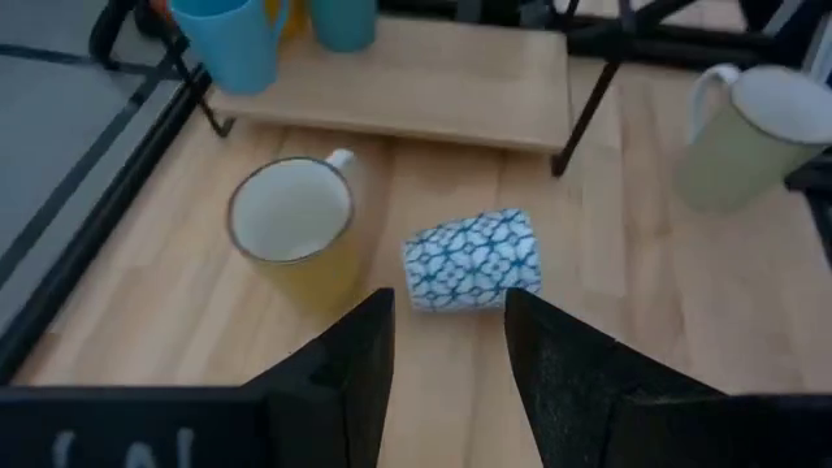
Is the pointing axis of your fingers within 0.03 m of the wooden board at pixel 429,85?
No.

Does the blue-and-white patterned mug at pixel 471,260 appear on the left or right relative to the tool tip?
Right.

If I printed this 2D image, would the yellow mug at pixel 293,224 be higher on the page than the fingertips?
Yes.

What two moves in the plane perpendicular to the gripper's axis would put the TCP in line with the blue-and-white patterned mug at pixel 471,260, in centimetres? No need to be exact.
Right by 3 cm / down by 7 cm.

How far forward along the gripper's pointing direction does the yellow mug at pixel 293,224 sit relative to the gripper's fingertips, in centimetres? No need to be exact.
20 cm.

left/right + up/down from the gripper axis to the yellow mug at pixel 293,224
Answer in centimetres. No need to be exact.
Left by 11 cm / down by 4 cm.

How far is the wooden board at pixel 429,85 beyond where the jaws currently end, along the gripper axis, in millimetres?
421 mm.

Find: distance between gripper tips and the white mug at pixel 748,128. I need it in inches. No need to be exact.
15 in.

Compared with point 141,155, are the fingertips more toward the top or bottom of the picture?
Bottom.

